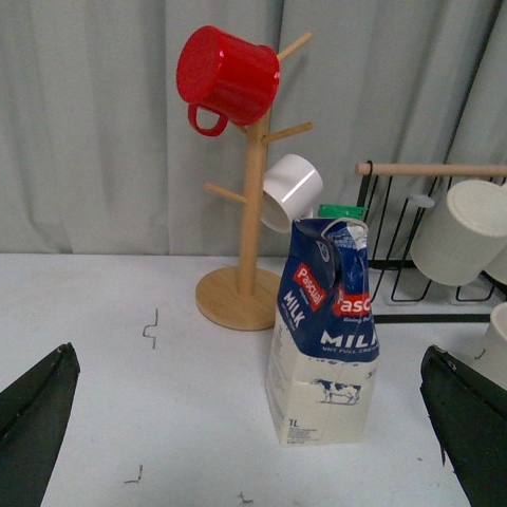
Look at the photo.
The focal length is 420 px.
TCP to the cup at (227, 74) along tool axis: 0.29 metres.
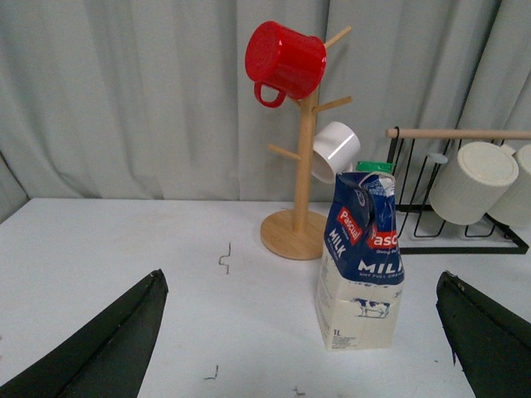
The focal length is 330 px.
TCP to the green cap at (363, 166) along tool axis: 0.20 metres.
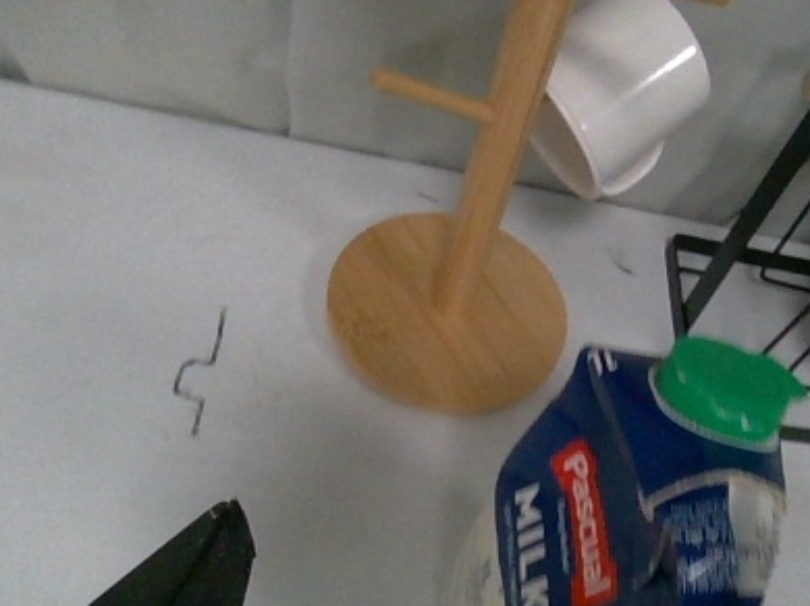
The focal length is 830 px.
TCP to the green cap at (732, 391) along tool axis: 0.08 metres.
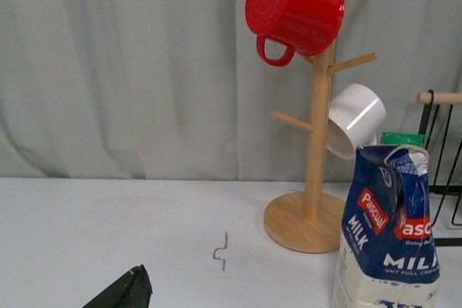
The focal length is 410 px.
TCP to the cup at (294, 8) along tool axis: 0.29 metres.
